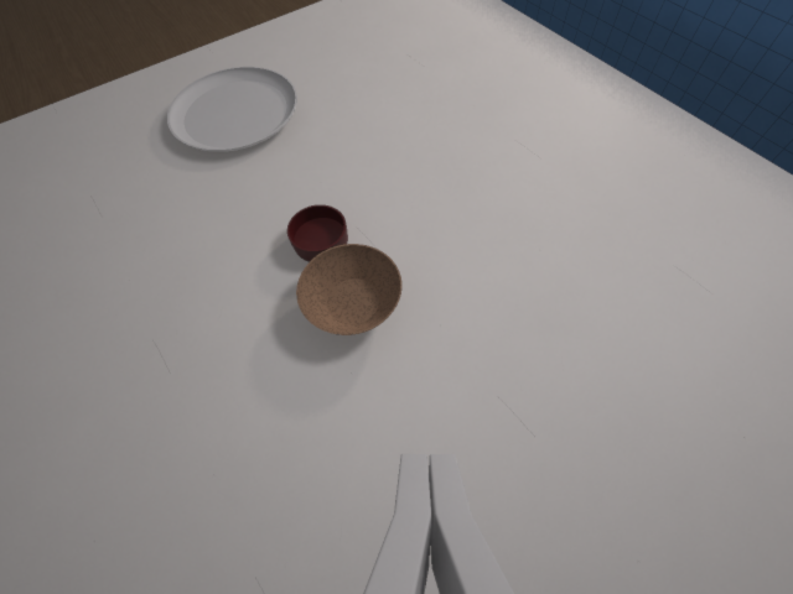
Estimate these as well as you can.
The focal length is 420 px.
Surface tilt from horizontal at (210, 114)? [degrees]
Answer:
0
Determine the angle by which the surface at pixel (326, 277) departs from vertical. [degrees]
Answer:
43
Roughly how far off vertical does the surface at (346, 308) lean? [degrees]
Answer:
90
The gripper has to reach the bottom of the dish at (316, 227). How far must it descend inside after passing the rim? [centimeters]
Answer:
1.5
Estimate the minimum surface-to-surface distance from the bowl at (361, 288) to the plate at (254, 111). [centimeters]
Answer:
17.2
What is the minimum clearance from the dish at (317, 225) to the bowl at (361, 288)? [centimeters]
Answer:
0.7
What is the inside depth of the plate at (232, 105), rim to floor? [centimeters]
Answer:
0.9
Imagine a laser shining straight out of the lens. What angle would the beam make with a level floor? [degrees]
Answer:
60
